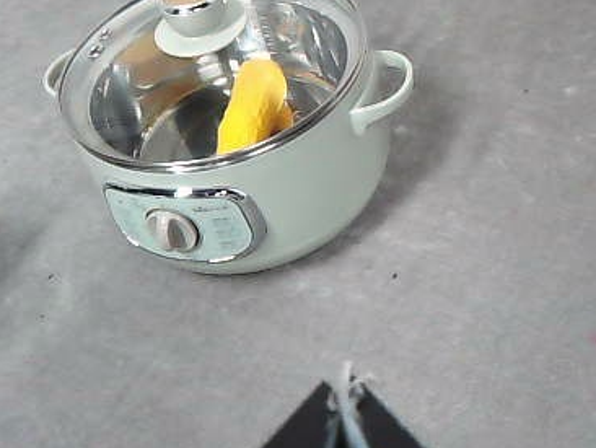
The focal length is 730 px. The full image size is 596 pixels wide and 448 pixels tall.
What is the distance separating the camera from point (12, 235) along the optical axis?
0.686 metres

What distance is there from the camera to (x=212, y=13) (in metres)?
0.530

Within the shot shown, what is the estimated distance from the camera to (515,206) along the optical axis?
584 millimetres

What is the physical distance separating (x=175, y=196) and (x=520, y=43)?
396 millimetres

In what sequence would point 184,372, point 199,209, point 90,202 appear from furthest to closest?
point 90,202 > point 184,372 > point 199,209

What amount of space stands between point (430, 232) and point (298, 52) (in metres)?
0.185

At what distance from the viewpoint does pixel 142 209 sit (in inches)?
20.86

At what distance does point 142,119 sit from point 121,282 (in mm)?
139

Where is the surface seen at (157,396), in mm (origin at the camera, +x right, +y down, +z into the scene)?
(-103, 127, 542)

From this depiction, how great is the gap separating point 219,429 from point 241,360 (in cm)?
5.5

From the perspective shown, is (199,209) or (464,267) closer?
(199,209)

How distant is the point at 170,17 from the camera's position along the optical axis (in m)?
0.536

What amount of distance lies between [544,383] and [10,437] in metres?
0.383

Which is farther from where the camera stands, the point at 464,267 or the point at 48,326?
the point at 48,326

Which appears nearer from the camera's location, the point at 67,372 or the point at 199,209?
the point at 199,209

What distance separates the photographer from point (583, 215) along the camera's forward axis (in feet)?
1.848

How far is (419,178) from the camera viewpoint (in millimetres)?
627

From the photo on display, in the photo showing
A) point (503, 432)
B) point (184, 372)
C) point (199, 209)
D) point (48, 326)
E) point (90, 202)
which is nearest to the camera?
point (503, 432)

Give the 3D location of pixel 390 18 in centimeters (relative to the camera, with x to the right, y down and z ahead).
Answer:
(9.8, -21.7, 78.2)

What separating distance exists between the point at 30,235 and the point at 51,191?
53 mm

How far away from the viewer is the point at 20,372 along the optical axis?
0.582m

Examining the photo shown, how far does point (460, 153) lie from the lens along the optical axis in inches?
25.02

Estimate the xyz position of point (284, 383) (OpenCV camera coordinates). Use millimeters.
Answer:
(-10, 115, 526)
